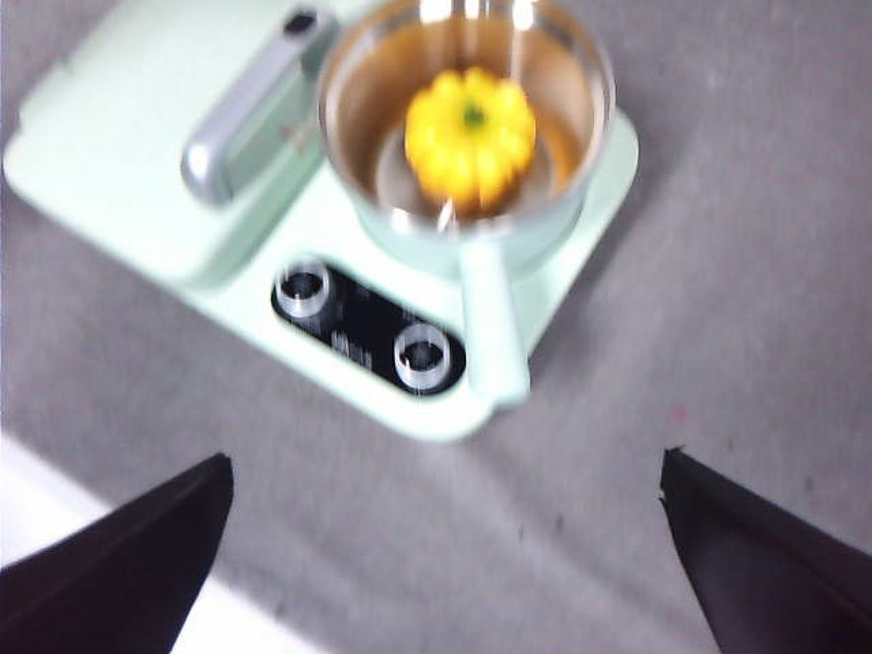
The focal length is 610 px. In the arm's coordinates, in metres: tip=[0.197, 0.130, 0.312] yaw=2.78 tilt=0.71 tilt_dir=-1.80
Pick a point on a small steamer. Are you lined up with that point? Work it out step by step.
Small steamer: pixel (470, 135)
Spot straight below the gripper: (491, 517)
Error right in the picture ≈ -0.007 m
Error up in the picture ≈ 0.206 m
Picture right, in the arm's axes = (cos(yaw), sin(yaw)) = (cos(2.78), sin(2.78)) = (-0.935, 0.354)
Picture up, in the arm's axes = (-sin(yaw), cos(yaw)) = (-0.354, -0.935)
Move = error right × picture right + error up × picture up = -0.007 × (-0.935, 0.354) + 0.206 × (-0.354, -0.935) = (-0.066, -0.195) m
New position = tip + move = (0.197, 0.130) + (-0.066, -0.195) = (0.131, -0.065) m
Distance to move = √((-0.066)² + (-0.195)²) = 0.206 m
Lined up (within 0.02 m)? 0.206 ≥ 0.02, so no
